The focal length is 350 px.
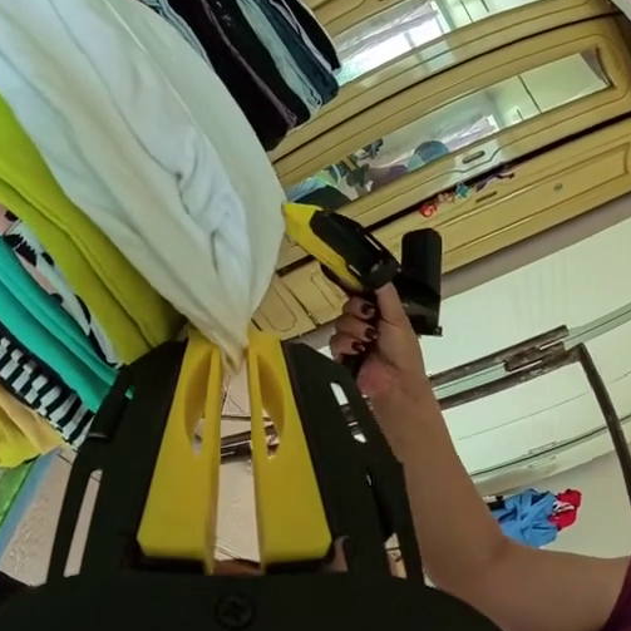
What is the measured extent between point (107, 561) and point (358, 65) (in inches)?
63.21

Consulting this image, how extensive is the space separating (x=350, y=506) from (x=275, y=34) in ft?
2.90

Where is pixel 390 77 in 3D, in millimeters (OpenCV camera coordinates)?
(342, -936, 1235)

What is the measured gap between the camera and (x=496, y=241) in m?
1.63

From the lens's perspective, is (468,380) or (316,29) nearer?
(316,29)

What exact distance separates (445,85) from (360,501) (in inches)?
63.25

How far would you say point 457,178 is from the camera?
141.3cm

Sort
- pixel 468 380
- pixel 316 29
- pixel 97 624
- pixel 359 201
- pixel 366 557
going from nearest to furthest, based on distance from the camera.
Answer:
pixel 97 624
pixel 366 557
pixel 316 29
pixel 468 380
pixel 359 201

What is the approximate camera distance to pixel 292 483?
72mm

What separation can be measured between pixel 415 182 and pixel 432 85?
16.13 inches

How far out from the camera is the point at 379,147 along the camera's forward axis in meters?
1.44

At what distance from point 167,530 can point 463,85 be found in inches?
65.24

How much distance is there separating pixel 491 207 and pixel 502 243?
0.784 ft

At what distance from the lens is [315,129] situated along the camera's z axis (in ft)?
4.40

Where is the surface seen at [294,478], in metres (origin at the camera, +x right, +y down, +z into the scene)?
(-0.004, 0.036, 0.073)

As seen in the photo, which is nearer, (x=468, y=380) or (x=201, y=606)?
(x=201, y=606)

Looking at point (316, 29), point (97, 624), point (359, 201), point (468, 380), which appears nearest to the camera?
point (97, 624)

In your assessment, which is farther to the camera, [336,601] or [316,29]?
[316,29]

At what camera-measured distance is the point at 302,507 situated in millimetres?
67

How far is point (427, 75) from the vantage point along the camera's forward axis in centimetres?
123.0

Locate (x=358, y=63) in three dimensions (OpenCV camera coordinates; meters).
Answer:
(0.220, -1.005, 1.235)

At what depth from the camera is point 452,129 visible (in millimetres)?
1393

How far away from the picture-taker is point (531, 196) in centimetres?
144.6
